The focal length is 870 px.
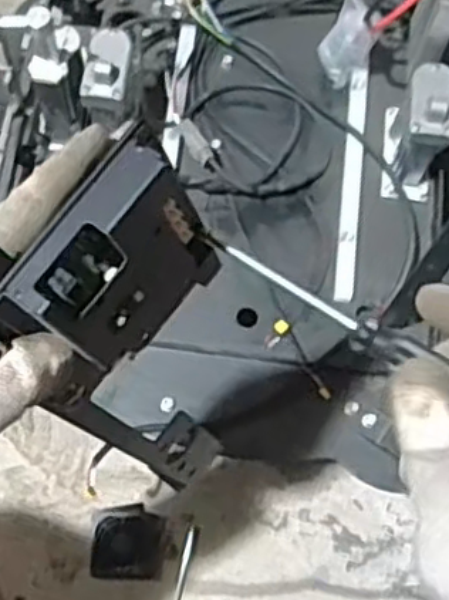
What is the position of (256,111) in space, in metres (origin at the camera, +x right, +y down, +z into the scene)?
(0.032, -0.190, 0.876)

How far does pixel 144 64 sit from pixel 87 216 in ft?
2.049

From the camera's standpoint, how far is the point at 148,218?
0.976 ft

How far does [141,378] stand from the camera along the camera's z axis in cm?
78.1

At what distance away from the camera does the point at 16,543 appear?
88.2cm

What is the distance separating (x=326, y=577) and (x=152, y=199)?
68.9cm

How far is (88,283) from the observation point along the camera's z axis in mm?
301

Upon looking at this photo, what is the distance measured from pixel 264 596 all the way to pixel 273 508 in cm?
8.7

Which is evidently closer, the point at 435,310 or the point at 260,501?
the point at 435,310

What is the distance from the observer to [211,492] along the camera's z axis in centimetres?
91.4

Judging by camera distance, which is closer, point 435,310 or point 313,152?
point 435,310

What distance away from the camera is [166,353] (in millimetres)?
791

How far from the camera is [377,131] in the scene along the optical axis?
870 mm

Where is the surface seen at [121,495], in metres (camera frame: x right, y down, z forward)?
(-0.109, 0.205, 0.909)

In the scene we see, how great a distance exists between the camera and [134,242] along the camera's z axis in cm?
29.9

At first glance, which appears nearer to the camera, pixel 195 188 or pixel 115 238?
pixel 115 238

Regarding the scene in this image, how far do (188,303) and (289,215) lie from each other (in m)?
0.133

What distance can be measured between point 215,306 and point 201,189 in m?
0.117

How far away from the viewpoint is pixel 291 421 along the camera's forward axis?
0.775m

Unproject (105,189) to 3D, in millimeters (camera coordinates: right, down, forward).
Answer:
(-40, -37, 288)

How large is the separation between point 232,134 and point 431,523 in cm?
60.6

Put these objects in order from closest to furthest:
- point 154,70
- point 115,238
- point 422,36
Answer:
point 115,238
point 422,36
point 154,70

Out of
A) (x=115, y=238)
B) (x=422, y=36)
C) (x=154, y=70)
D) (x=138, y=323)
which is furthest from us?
(x=154, y=70)
